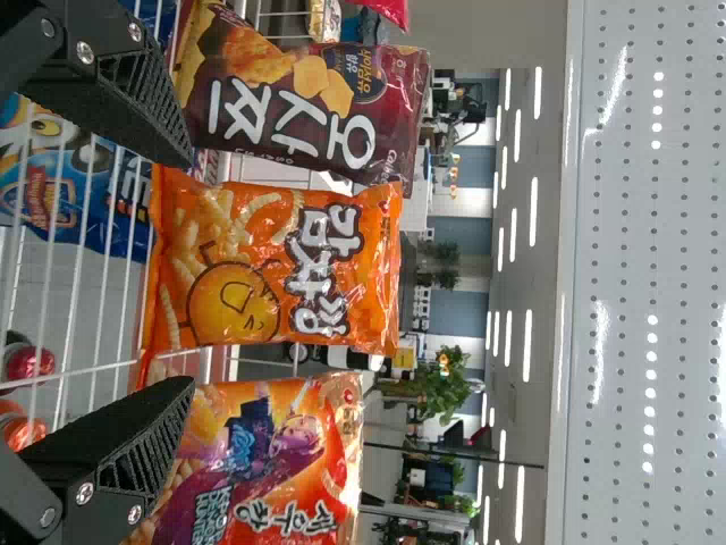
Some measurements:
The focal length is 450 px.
**Find the real distance, not the image one, between the brown snack bag at 307,95 and the point at 674,496. Round it. Reply in plain English.**
In the real scene, the brown snack bag at 307,95 and the point at 674,496 are separated by 18 in, point to point.

**How far is the point at 91,168 away from the leafy plant at 445,390? Round it. Reply in plain English.**
The actual distance between the point at 91,168 and the leafy plant at 445,390 is close to 279 in.

**The point at 353,438 from the point at 239,204, distance? Round it. Reply in plain English.**
As the crow flies, the point at 353,438 to the point at 239,204 is 10 in.

